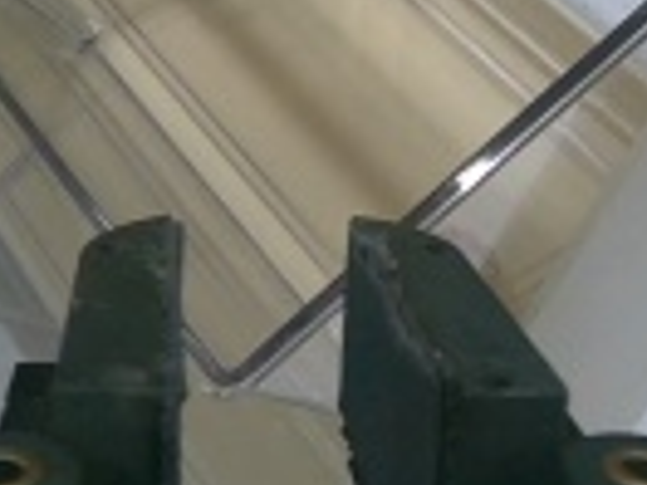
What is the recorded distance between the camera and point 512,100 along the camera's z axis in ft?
0.863

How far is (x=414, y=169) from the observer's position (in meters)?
0.251

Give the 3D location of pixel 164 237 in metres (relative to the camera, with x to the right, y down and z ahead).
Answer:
(-0.016, 0.000, 0.104)

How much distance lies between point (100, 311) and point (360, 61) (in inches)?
7.49

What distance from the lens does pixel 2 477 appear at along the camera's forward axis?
0.069 metres

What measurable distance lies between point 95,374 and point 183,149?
7.20 inches

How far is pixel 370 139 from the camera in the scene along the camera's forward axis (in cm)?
25.5

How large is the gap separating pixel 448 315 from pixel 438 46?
0.626ft

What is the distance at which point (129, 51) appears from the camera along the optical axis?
26.8 cm

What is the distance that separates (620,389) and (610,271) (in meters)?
0.094

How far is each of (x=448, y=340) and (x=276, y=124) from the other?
0.580ft

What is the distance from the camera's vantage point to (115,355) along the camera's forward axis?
79 mm

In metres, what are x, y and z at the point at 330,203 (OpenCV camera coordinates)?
(0.001, -0.009, 0.245)

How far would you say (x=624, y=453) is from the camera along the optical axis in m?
0.076

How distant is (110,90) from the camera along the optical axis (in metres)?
0.263

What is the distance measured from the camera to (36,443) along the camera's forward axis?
2.78 inches

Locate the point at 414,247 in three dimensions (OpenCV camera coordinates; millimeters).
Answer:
(8, 0, 105)
